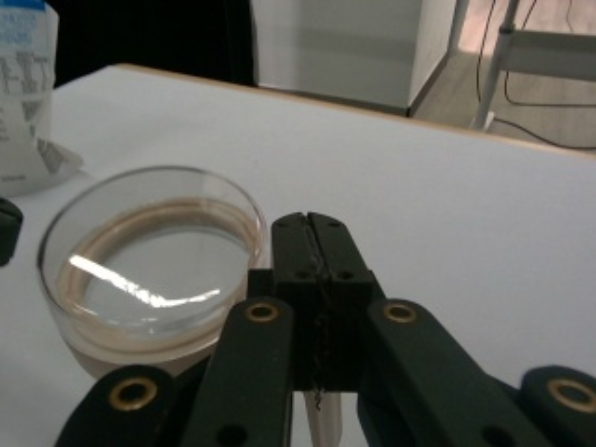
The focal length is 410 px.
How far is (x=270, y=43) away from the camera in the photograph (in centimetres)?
174.3

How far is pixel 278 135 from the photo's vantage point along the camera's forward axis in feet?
1.325

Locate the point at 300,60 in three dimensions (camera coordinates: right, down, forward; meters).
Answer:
(0.009, -0.699, 1.738)

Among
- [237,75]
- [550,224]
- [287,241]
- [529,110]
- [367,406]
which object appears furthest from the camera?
[529,110]

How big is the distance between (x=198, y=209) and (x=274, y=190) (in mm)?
172

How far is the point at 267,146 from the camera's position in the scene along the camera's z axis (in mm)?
390

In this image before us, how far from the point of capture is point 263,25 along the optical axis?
1701mm

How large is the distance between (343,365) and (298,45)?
5.882ft

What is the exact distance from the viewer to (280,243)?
93mm

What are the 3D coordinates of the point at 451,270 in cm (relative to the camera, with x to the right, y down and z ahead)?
(9.7, 3.0, 26.3)

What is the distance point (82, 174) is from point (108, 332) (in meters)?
0.306

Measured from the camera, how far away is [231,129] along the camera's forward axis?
1.365 ft

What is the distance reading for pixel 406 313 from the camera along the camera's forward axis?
74mm

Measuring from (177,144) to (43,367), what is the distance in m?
0.243

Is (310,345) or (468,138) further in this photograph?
(468,138)

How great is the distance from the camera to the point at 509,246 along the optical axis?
27.9 cm

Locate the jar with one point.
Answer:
(148, 270)

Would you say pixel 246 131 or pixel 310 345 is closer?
pixel 310 345
